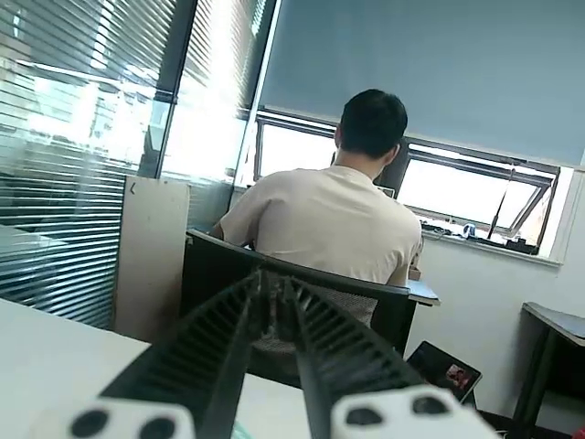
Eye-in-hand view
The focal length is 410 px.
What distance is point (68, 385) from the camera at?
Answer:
about 48 centimetres
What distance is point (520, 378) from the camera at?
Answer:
about 232 centimetres
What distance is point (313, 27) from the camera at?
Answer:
about 228 centimetres
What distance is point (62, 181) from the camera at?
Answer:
about 114 centimetres
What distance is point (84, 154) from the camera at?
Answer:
about 121 centimetres
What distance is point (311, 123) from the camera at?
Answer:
about 237 centimetres
